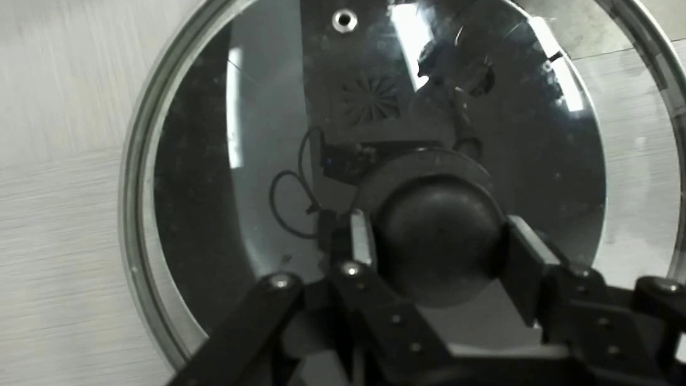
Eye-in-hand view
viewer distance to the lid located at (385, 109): 215 mm
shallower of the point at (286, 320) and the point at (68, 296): the point at (286, 320)
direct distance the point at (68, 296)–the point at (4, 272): 58 mm
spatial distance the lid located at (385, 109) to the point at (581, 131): 93 mm
